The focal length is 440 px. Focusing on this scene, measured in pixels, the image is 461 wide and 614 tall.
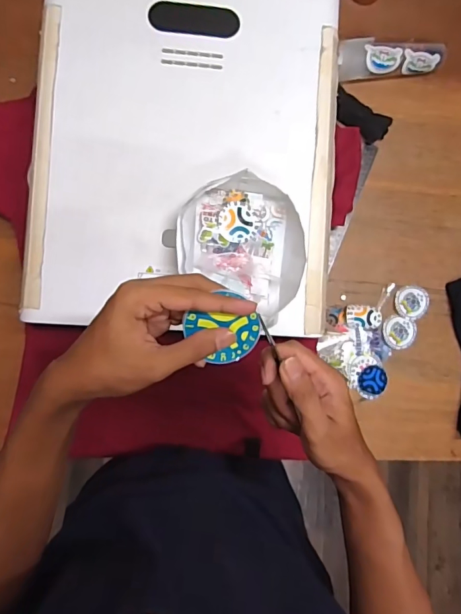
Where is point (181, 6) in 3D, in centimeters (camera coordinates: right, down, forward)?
(-6.6, -41.2, 60.0)

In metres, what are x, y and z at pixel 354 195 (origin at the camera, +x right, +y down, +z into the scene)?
(0.224, -0.200, 0.787)

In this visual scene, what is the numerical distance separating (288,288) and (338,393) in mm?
239

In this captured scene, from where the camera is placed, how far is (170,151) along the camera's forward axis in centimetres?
58.4

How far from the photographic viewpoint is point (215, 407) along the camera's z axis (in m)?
0.745

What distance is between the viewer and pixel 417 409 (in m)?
0.763

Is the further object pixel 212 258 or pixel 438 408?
pixel 438 408

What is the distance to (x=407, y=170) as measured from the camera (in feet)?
2.579

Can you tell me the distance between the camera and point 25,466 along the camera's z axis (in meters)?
0.342

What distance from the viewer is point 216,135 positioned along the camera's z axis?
59.4 cm

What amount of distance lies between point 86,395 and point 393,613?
321mm

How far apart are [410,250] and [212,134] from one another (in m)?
0.420

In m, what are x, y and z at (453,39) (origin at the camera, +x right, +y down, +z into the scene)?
(0.433, -0.520, 0.851)

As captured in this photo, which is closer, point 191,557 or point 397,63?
point 191,557

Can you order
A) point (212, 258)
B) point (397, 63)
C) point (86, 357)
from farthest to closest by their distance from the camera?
point (397, 63), point (212, 258), point (86, 357)

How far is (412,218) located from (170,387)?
52.0cm

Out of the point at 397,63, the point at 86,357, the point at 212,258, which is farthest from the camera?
the point at 397,63

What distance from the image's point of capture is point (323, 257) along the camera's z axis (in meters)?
0.600

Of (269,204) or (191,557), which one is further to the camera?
(269,204)

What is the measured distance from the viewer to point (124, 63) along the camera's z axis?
1.915 feet

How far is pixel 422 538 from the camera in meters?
1.542

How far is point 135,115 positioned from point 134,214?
13.3 centimetres

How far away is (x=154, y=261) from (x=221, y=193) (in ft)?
0.411
